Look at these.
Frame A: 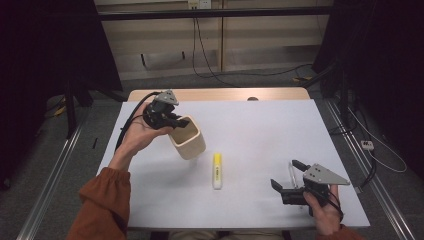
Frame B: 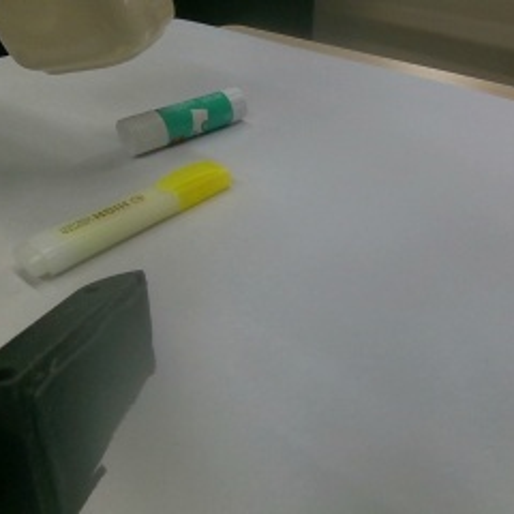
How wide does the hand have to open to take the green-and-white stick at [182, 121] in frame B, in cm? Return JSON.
{"value_cm": 2.5}
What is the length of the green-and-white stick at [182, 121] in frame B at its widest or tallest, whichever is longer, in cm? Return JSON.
{"value_cm": 9.6}
